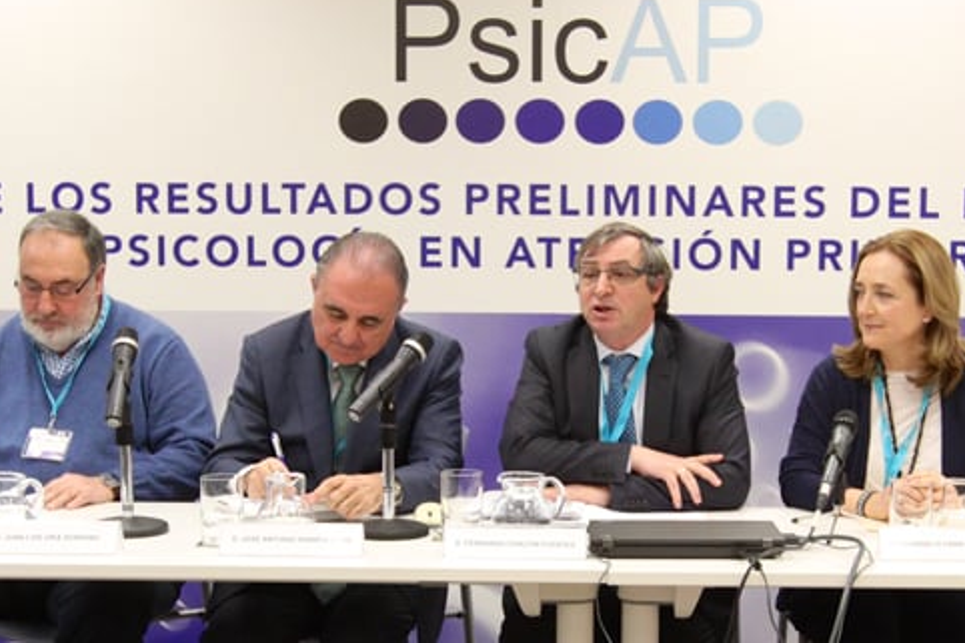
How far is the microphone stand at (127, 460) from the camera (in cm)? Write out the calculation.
Edges: (113, 419), (153, 537)
Actual span across the view ≈ 25.6 cm
Span in pixels = sqrt((153 - 113)^2 + (537 - 419)^2) = 125 px
Focal length ≈ 1360 px
Distance = focal length * actual span / span in pixels = 1360 * 25.6 / 125 = 278.5 cm
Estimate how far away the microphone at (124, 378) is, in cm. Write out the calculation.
Edges: (127, 327), (117, 429)
Actual span across the view ≈ 20.5 cm
Span in pixels = sqrt((127 - 117)^2 + (429 - 327)^2) = 102 px
Distance = focal length * actual span / span in pixels = 1360 * 20.5 / 102 = 273.3 cm
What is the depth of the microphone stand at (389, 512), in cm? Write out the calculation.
Edges: (384, 392), (424, 537)
Actual span across the view ≈ 31.1 cm
Span in pixels = sqrt((424 - 384)^2 + (537 - 392)^2) = 150 px
Distance = focal length * actual span / span in pixels = 1360 * 31.1 / 150 = 282.0 cm
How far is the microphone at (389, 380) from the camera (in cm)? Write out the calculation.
Edges: (427, 334), (352, 421)
Actual span across the view ≈ 23.0 cm
Span in pixels = sqrt((427 - 352)^2 + (421 - 334)^2) = 115 px
Distance = focal length * actual span / span in pixels = 1360 * 23.0 / 115 = 272.0 cm
